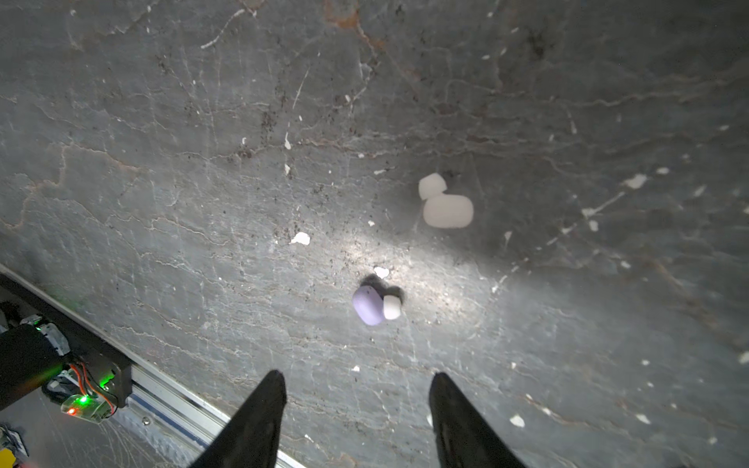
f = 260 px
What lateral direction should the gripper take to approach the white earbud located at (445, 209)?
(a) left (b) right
(b)
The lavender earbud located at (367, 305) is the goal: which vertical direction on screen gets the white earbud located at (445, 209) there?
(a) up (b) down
(b)
